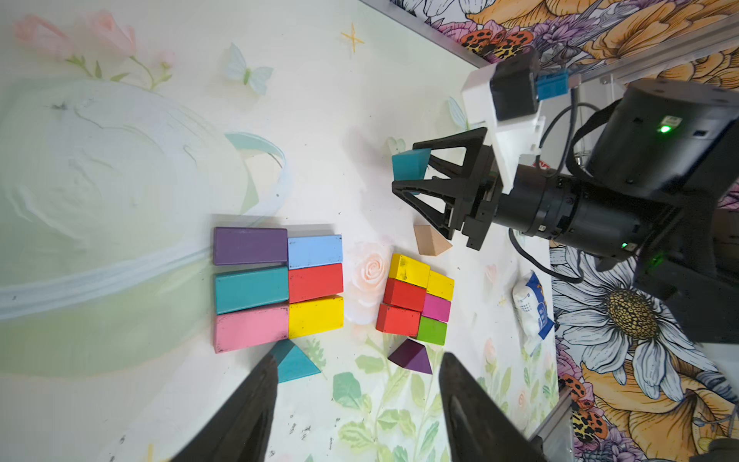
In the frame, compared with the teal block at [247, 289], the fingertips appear lower.
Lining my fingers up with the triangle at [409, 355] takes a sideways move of 5.9 centimetres to the right.
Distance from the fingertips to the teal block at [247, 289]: 15.9 centimetres.
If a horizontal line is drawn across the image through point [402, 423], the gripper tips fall above it.
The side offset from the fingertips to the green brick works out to 9.9 centimetres to the right.
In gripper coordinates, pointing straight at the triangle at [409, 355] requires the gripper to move down.
